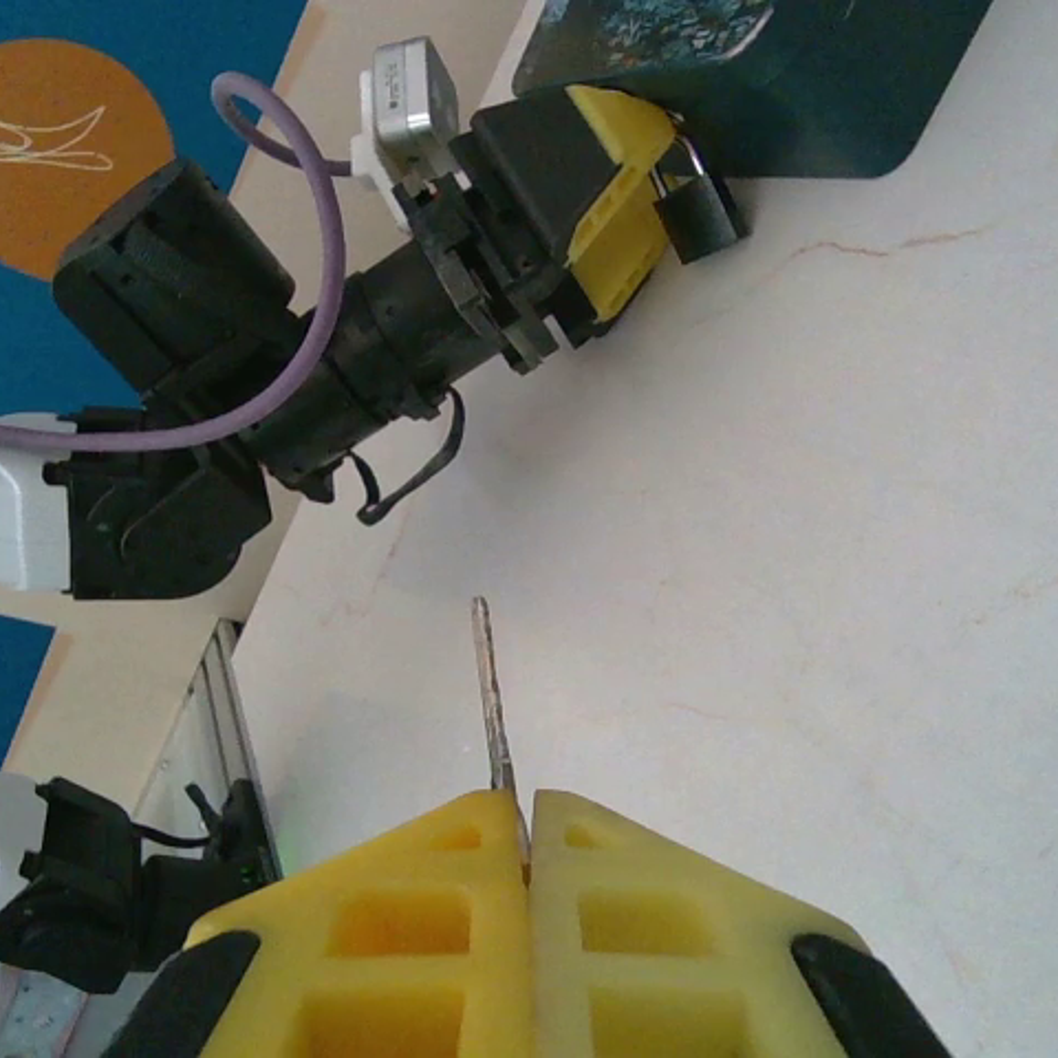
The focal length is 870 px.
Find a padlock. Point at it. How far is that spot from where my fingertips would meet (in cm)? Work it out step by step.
Where the fingertips would meet: pixel (526, 838), depth: about 9.4 cm
Padlock: pixel (702, 219), depth: about 33.0 cm
Ahead = object depth - fingertip depth = 33.0 - 9.4 = 23.6 cm
Right of the fingertips: about 7.1 cm
Down from the fingertips: about -15.2 cm
Distance = sqrt(ahead^2 + right^2 + down^2) = sqrt(23.6^2 + 7.1^2 + (-15.2)^2) = 29.0 cm
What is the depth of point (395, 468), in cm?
56.1
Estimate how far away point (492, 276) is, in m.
0.305
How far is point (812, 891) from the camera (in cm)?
23.0
